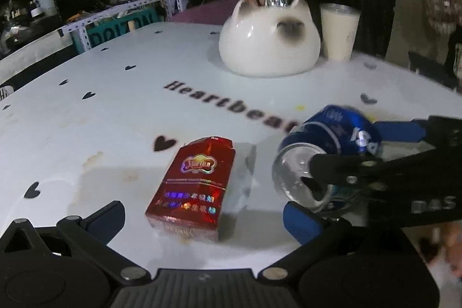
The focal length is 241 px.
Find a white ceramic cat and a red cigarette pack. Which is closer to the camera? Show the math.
White ceramic cat: at (269, 41), depth ≈ 31.2 cm
Red cigarette pack: at (192, 186), depth ≈ 17.7 cm
Comparison: 17.7 < 31.2
Closer: red cigarette pack
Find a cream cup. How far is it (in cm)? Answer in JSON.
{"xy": [338, 31], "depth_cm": 34.0}
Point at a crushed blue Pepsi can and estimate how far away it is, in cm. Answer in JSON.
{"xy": [342, 133], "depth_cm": 16.5}
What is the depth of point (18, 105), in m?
0.45
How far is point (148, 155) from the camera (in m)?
0.25
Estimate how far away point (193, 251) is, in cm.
16.3
